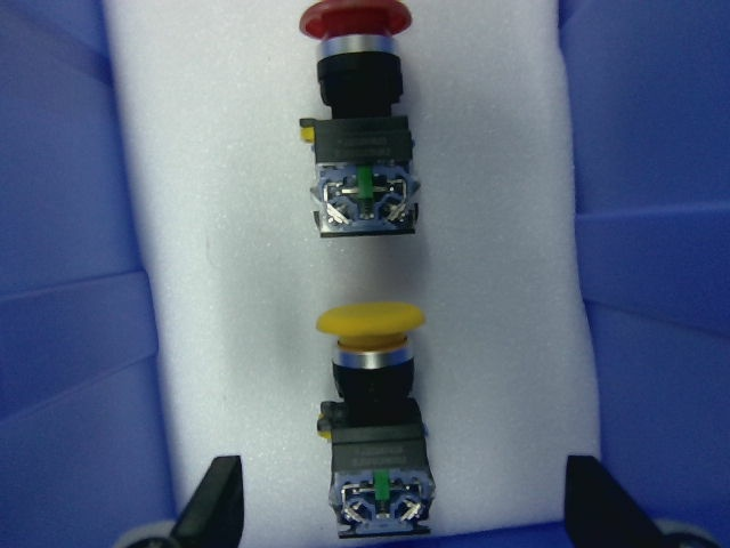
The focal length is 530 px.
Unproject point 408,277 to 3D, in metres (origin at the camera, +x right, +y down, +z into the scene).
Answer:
(0.016, 0.001, 0.209)

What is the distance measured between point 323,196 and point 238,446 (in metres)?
0.108

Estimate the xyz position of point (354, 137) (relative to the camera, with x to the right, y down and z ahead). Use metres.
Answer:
(-0.005, -0.046, 0.176)

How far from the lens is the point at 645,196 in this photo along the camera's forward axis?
0.157 meters

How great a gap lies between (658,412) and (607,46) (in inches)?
4.60

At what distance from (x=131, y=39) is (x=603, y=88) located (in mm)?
175

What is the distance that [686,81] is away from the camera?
0.133m

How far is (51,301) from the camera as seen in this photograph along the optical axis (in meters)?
0.152

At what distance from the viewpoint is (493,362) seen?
0.210 metres

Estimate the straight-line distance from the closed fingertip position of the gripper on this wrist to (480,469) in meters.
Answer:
0.065

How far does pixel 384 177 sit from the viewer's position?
0.582ft

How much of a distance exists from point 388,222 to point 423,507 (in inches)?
3.96

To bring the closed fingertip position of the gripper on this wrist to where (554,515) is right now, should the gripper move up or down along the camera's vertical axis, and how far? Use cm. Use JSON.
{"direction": "down", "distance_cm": 3.8}

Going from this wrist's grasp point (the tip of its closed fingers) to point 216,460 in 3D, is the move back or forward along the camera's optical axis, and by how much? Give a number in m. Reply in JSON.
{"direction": "back", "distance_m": 0.020}

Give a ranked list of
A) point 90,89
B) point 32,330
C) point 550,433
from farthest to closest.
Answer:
point 550,433 > point 90,89 > point 32,330

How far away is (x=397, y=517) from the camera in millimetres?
184

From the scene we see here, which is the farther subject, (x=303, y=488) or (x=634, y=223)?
(x=303, y=488)

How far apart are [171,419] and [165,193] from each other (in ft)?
0.296

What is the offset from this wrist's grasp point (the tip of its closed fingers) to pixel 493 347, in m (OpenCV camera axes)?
(0.037, -0.029, 0.049)

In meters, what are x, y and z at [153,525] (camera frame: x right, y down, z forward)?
(-0.078, 0.091, 0.192)

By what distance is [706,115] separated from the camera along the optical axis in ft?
0.415

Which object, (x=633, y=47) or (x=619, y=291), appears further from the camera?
(x=619, y=291)

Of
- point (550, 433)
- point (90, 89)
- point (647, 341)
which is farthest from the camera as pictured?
point (550, 433)

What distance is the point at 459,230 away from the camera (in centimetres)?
20.7

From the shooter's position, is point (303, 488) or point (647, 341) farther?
point (303, 488)

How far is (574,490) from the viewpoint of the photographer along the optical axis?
14.0 centimetres

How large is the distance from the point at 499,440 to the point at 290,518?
3.55 inches
